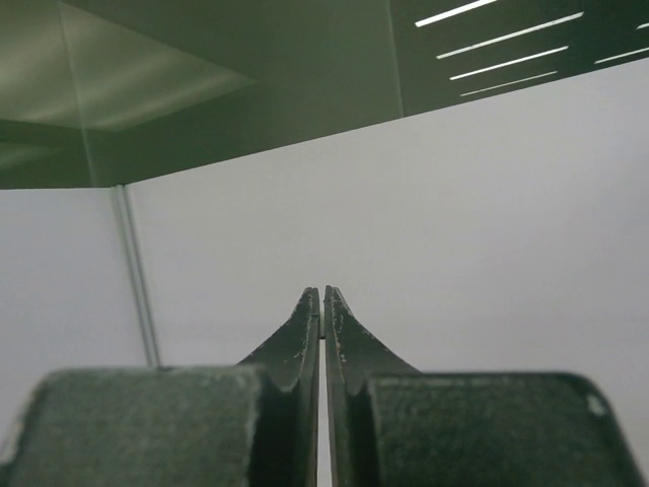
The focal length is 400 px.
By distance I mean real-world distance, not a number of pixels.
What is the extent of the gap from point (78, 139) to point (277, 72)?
0.864 m

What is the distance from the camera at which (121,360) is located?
964 mm

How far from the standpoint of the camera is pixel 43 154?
1.499 meters

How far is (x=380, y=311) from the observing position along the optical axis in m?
0.766

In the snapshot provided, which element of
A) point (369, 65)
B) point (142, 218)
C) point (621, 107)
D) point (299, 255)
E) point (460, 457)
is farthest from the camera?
point (142, 218)

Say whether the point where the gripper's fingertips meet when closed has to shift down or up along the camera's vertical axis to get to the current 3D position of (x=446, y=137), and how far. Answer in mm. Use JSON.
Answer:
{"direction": "up", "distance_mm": 209}

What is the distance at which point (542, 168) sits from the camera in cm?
62.6

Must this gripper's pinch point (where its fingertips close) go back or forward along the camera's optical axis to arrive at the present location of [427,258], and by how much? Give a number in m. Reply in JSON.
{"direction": "forward", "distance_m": 0.566}

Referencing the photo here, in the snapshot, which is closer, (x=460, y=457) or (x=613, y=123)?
(x=460, y=457)

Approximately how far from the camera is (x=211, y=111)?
3.675ft

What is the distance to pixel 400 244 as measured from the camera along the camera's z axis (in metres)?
0.732

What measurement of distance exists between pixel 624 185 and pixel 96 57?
1467 millimetres

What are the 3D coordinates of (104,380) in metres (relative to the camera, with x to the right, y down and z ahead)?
(-0.019, 0.011, 0.034)

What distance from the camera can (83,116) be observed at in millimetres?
1348

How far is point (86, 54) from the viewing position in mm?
1284

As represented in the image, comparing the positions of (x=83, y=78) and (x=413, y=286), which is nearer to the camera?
(x=413, y=286)

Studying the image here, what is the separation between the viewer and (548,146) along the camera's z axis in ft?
2.027

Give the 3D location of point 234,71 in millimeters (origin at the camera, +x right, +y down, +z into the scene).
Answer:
(-246, -479, 1062)

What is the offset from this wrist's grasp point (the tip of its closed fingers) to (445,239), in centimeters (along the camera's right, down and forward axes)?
(21.3, -3.4, 54.9)

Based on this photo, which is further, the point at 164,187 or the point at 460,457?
the point at 164,187

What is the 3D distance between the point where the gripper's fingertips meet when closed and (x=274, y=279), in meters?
0.714

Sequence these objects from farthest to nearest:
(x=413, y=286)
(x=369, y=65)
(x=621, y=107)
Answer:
(x=369, y=65) → (x=413, y=286) → (x=621, y=107)

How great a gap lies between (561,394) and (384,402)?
0.048ft

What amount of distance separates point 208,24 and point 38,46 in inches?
29.60

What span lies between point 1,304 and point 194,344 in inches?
15.53

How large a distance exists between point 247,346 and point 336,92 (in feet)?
2.093

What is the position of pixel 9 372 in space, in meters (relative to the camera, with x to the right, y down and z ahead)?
(-0.608, 0.238, 0.753)
